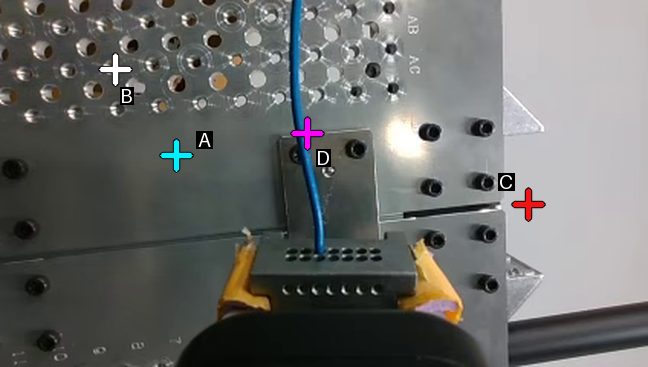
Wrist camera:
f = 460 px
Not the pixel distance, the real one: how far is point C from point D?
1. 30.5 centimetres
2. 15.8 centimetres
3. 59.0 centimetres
2. 15.8 centimetres
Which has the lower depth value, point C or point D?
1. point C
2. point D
2. point D
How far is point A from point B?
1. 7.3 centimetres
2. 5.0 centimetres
2. 5.0 centimetres
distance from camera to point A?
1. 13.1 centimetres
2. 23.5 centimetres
2. 23.5 centimetres
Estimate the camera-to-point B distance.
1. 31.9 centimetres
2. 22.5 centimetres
2. 22.5 centimetres
